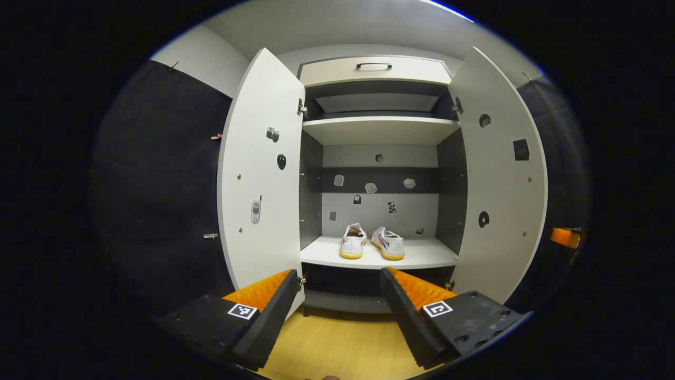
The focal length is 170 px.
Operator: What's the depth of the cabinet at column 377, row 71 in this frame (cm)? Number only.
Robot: 40.0
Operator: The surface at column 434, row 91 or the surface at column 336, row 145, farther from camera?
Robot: surface at column 336, row 145
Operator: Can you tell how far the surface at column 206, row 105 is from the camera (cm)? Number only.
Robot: 71.5
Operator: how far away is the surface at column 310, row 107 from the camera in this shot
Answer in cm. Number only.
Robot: 54.0
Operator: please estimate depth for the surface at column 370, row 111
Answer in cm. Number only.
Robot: 66.9
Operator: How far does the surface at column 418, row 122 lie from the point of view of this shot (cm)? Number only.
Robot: 42.1
